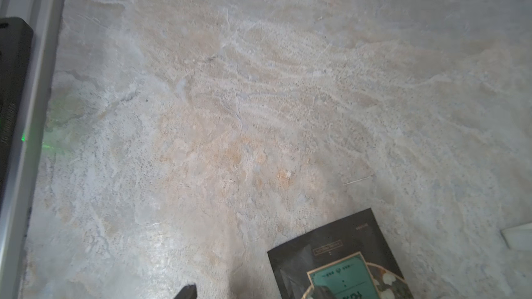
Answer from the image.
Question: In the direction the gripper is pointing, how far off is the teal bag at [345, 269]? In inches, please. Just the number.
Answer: 1.2

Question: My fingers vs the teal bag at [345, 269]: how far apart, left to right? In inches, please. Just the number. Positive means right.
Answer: +2.2

